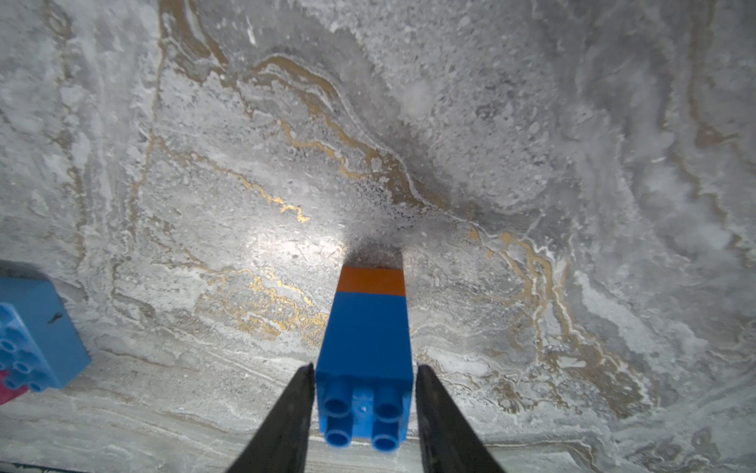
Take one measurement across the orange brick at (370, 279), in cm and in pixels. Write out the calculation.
Physical size ≈ 3.1 cm
Edges: (339, 278), (404, 282)
Size in the image = √((404 - 339)² + (282 - 278)²) = 65 px
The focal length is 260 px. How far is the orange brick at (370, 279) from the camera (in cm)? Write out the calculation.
Distance from the camera = focal length · physical size / size in the image = 260 · 3.1 / 65 = 12.4 cm
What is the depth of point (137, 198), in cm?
12.9
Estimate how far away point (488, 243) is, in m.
0.127
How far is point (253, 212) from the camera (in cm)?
12.9
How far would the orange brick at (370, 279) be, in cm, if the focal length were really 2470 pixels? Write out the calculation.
Distance from the camera = focal length · physical size / size in the image = 2470 · 3.1 / 65 = 117.8 cm
